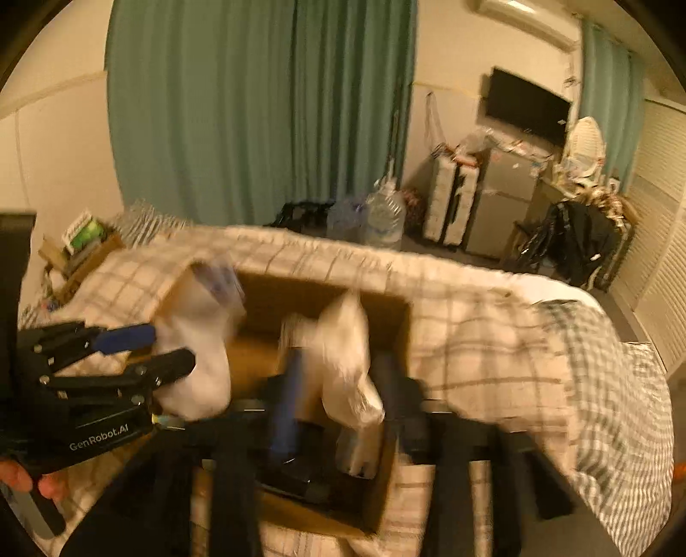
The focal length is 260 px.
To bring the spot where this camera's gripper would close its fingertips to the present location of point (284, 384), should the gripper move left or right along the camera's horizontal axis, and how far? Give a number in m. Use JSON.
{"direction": "left", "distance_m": 0.023}

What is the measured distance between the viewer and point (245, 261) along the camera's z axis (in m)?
0.380

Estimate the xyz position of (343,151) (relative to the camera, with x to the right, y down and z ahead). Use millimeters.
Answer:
(7, -1089, 1911)

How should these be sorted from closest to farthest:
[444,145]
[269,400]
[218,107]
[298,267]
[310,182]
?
[269,400]
[298,267]
[218,107]
[444,145]
[310,182]

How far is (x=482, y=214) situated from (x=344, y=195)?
1138 millimetres

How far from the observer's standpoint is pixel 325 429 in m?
0.226

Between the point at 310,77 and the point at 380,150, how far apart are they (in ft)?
2.744

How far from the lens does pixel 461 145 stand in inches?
62.85

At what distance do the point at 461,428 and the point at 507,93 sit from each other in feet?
7.140

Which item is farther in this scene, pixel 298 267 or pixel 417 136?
pixel 417 136

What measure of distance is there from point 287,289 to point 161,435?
17.8 cm

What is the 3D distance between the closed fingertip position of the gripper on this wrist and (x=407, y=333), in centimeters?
8.4

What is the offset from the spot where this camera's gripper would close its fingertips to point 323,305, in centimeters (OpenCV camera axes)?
(-1.8, -2.0, 10.9)

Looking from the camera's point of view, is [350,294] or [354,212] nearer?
[350,294]

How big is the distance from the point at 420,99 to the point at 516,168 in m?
0.847

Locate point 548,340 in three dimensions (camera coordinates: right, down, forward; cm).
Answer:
(22.8, 5.9, 22.4)

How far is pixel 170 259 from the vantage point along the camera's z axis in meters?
0.334

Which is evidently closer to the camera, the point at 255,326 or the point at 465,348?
the point at 465,348

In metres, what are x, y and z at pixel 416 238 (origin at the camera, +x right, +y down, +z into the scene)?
(0.524, -0.348, 1.819)

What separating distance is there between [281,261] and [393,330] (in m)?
0.221

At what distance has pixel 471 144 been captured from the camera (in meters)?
1.563

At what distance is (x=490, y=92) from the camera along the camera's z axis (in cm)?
127.7

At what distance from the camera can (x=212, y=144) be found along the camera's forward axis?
40.58 inches

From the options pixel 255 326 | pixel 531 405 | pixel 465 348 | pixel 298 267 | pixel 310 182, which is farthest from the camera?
pixel 310 182

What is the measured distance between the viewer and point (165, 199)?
852 millimetres

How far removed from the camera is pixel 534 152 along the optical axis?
1.452 meters

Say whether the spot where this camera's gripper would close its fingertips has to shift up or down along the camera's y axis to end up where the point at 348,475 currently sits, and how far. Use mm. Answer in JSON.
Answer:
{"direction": "down", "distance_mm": 136}
